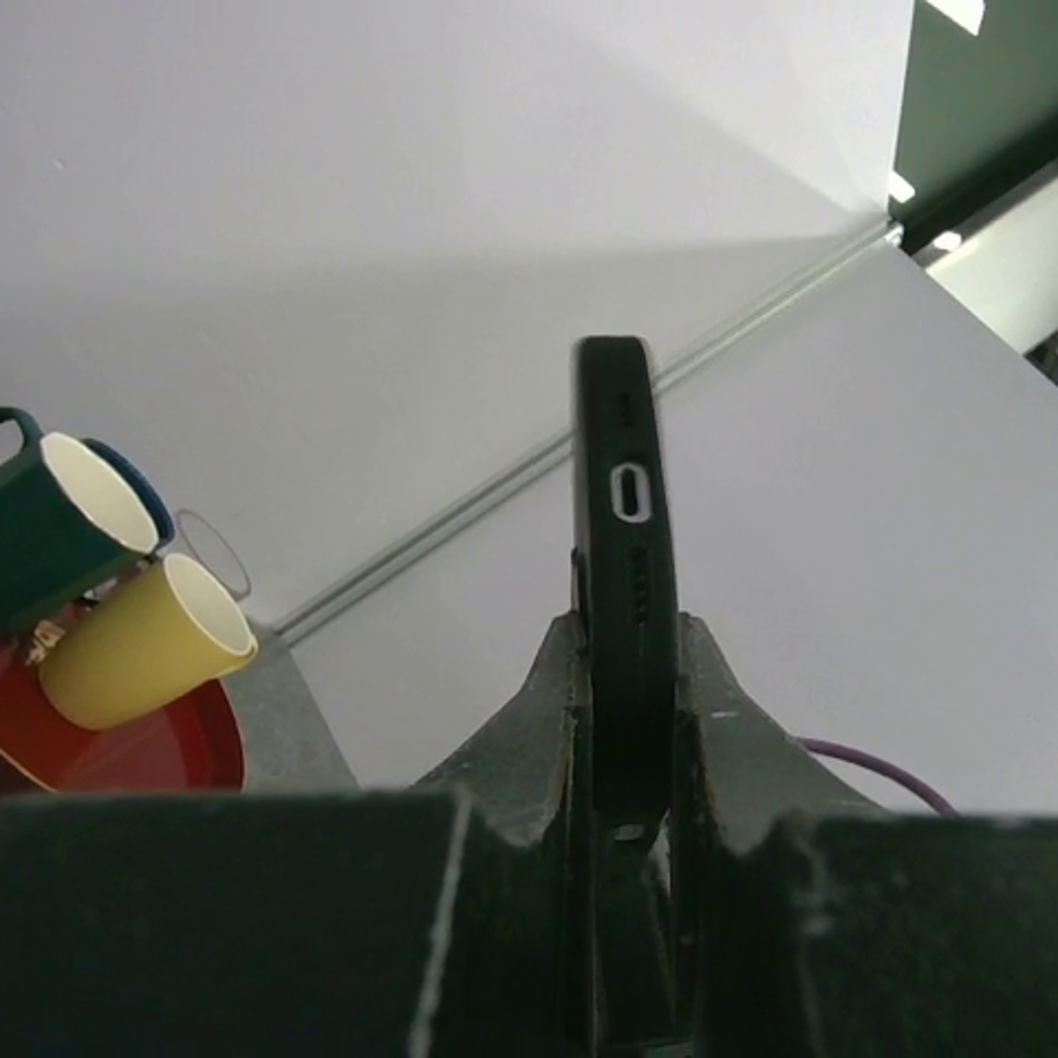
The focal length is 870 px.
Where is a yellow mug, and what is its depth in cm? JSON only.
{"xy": [170, 629], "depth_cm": 52.2}
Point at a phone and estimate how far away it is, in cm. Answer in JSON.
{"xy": [622, 578], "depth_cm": 12.0}
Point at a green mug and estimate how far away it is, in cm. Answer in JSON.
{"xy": [29, 534], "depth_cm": 45.1}
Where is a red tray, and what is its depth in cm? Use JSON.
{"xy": [1, 737], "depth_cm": 46.6}
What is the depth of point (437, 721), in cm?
97.3
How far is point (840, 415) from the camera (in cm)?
103.9
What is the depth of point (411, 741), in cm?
96.6
